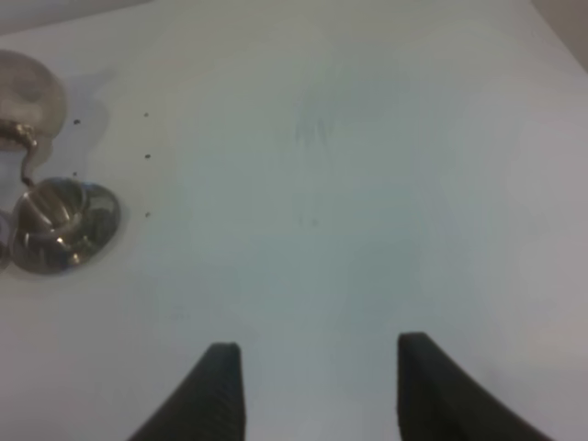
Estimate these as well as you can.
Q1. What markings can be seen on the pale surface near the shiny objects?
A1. Small dark specks

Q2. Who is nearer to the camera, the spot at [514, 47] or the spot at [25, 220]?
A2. The spot at [25, 220]

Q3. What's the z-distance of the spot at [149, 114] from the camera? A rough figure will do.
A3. Around 16 inches

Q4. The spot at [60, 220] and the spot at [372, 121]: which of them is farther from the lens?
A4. The spot at [372, 121]

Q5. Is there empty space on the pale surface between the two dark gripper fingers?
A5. Yes, there is

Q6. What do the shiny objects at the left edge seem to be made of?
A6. Metal

